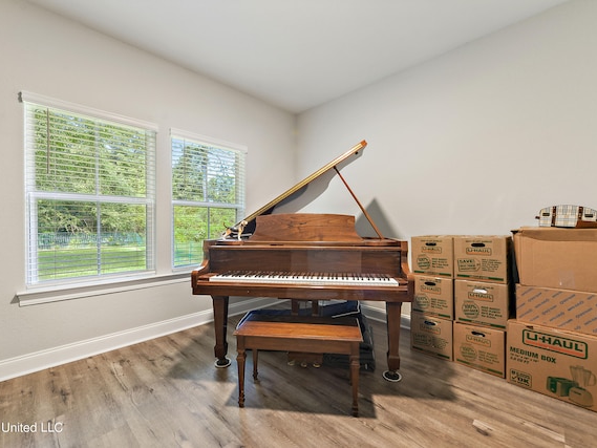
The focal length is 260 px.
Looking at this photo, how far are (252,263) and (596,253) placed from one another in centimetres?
216

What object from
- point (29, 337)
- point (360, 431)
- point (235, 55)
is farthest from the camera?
point (235, 55)

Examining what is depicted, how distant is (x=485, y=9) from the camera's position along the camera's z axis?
199cm

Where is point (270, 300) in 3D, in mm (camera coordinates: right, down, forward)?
(-375, 1039, 3588)

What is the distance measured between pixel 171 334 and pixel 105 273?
83 cm

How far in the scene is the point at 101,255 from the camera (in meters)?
2.38

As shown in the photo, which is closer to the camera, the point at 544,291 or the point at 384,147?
the point at 544,291

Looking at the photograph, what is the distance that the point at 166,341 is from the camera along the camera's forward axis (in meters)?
2.49

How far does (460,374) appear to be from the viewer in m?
1.87

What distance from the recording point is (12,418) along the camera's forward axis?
1526mm

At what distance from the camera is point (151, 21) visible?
2175mm

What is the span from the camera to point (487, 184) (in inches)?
90.2

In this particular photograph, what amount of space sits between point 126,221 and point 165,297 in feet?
2.68

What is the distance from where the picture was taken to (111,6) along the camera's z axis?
2.04 meters

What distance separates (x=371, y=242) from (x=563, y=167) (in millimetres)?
1592

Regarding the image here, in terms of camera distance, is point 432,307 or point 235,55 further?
point 235,55

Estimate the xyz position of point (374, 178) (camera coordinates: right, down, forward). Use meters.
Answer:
(0.90, -0.53, 3.09)

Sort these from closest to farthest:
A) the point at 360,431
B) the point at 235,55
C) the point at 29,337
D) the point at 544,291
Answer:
the point at 360,431 < the point at 544,291 < the point at 29,337 < the point at 235,55

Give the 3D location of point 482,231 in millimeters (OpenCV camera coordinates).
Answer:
(1653, 67, 2317)

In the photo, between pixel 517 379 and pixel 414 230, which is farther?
pixel 414 230

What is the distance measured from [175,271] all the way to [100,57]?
6.61ft

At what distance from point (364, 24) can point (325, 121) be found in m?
1.43

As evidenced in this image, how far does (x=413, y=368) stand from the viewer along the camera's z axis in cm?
194
